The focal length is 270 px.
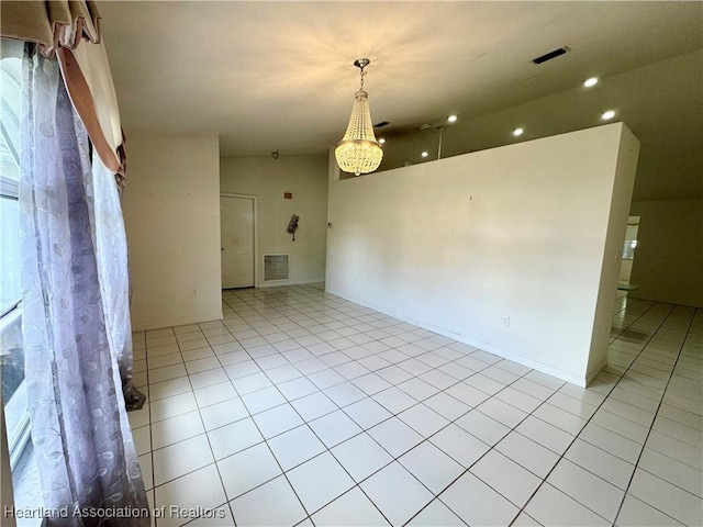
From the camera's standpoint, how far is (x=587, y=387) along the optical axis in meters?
2.57

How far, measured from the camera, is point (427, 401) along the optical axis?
2297 millimetres

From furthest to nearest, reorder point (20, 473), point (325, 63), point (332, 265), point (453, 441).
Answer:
point (332, 265) → point (325, 63) → point (453, 441) → point (20, 473)

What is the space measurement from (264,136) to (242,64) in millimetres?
2232

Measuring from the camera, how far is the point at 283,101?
2.98 m

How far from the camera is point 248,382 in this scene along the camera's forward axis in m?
2.50

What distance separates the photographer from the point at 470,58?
2350 mm

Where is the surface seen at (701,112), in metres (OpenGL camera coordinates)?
(3.85, 1.66, -3.02)

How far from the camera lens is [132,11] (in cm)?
149

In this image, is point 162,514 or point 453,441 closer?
point 162,514

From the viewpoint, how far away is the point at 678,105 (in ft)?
9.81

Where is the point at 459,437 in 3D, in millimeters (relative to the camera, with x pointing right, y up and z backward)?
(752, -1210, -1904)

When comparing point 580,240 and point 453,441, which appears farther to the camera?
point 580,240

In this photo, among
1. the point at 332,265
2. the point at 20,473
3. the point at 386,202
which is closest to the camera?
the point at 20,473

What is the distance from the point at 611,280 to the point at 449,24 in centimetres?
277

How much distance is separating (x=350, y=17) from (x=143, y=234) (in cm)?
351

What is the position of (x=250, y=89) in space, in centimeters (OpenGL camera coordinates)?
(-96, 166, -262)

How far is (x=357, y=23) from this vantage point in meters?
1.84

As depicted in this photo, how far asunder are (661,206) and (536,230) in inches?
244

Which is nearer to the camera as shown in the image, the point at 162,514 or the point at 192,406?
the point at 162,514

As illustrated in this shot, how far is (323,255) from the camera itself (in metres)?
7.16

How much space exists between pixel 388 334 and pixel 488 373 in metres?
1.33

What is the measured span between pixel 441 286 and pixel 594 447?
7.16ft
